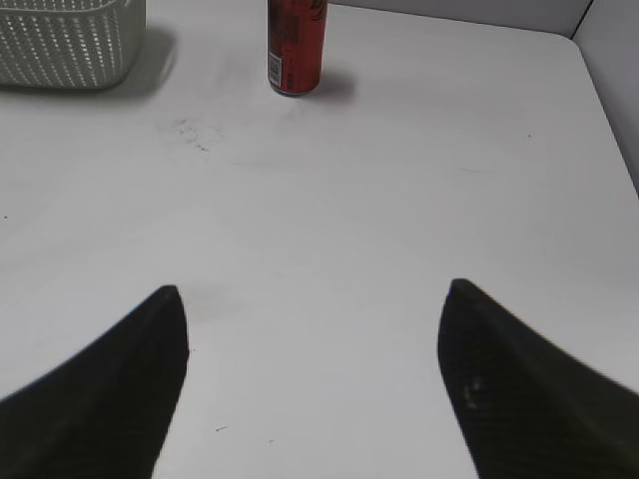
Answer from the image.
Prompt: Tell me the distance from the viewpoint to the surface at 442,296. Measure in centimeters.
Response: About 35.4 centimeters

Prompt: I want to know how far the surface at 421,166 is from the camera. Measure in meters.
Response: About 0.439 meters

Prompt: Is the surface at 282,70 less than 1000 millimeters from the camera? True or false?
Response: True

